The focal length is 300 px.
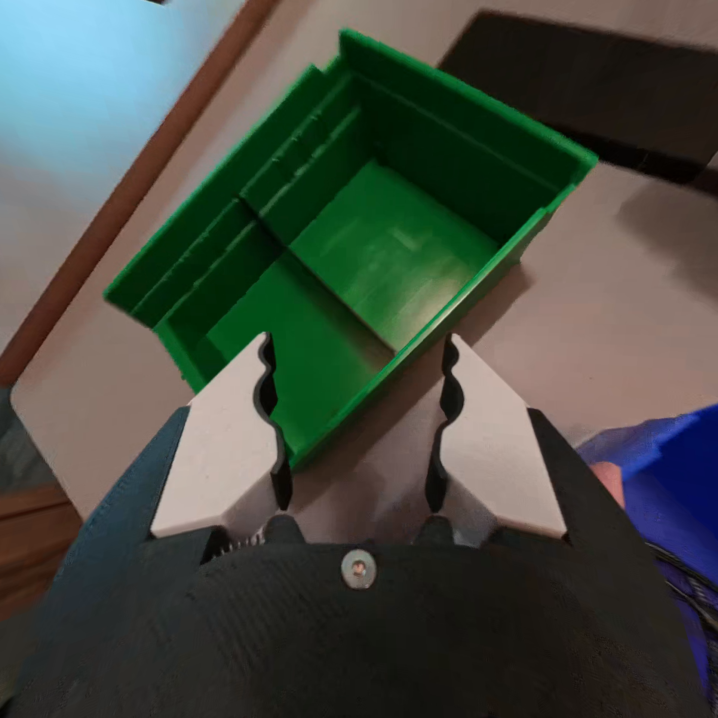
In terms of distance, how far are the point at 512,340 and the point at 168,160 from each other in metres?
0.50

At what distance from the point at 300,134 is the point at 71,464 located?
443 mm

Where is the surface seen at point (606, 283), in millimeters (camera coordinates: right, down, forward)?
(192, -59, 234)

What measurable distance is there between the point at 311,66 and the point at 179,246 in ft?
0.57

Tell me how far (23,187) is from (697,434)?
80.5 cm

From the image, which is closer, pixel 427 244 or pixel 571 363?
pixel 571 363

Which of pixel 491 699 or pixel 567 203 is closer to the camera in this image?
pixel 491 699

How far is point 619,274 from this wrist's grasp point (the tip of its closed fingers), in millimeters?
222

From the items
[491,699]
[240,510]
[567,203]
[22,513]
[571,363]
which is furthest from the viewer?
[22,513]

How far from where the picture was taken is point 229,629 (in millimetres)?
43

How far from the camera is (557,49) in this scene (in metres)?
0.28

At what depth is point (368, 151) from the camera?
0.30 metres

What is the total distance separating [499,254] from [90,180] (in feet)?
1.78

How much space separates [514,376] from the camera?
9.48 inches

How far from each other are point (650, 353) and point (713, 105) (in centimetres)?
20.5

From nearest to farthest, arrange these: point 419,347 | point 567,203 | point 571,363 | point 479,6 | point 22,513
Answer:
point 419,347
point 571,363
point 567,203
point 479,6
point 22,513

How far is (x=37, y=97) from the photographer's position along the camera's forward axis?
0.50m

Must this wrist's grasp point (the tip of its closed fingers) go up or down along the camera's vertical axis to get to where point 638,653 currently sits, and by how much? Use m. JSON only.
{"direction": "down", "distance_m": 0.057}

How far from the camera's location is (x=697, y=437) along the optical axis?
5.99 inches

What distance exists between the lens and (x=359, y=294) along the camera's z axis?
0.29 meters

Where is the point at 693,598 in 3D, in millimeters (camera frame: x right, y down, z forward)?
(189, 136, 171)

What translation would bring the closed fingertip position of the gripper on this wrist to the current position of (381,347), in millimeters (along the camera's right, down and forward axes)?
(21, 4, 122)

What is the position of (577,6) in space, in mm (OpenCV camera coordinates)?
(205, -331, 283)

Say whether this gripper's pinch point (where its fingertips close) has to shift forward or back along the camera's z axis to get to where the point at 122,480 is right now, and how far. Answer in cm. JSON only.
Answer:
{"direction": "back", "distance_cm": 8.5}

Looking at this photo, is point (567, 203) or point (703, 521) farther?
point (567, 203)

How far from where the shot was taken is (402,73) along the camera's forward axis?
21.0 centimetres

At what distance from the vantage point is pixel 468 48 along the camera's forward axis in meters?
0.31
